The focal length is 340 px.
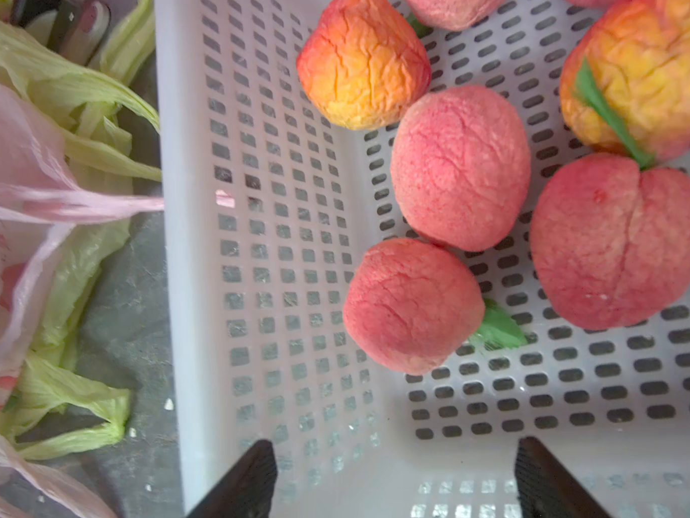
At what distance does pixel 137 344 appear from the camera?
0.32 m

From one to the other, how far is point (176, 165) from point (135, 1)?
35.8 cm

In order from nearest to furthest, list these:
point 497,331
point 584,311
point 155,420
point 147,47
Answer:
1. point 584,311
2. point 497,331
3. point 155,420
4. point 147,47

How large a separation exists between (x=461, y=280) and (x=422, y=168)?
0.154ft

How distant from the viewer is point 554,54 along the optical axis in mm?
172

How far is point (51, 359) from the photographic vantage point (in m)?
0.34

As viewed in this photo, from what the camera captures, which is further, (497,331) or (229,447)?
(497,331)

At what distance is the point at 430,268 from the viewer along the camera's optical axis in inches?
5.46

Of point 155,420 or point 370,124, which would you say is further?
point 155,420

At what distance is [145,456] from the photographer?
0.30 metres

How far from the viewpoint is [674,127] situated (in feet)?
0.35

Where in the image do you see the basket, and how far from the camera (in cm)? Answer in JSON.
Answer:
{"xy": [185, 285], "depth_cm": 13.7}

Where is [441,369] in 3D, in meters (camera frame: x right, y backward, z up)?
(0.055, -0.184, -0.058)

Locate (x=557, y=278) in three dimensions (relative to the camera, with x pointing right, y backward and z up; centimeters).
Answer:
(8.5, -12.4, -0.7)

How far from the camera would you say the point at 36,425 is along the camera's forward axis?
1.169 feet

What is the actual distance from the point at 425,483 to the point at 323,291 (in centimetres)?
10.5

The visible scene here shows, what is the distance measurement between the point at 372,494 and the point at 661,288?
0.15 meters

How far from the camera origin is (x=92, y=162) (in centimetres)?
30.9
